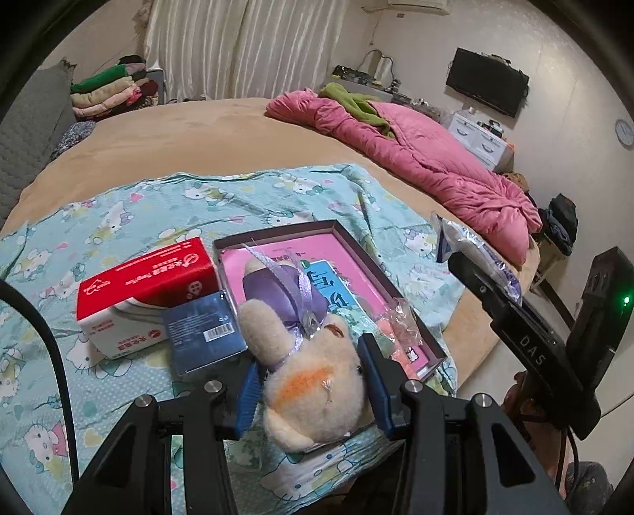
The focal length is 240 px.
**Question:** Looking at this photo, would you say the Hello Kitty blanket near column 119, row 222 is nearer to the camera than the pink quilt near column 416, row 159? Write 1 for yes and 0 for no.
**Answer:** 1

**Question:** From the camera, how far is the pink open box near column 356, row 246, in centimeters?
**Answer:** approx. 40.4 centimeters

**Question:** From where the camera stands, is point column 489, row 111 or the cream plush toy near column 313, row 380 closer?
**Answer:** the cream plush toy near column 313, row 380

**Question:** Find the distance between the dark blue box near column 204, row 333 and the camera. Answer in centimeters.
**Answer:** approx. 21.2 centimeters

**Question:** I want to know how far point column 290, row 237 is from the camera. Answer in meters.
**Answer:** approx. 0.408 meters

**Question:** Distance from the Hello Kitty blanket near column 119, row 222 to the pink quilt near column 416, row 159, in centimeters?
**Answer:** approx. 89.6 centimeters

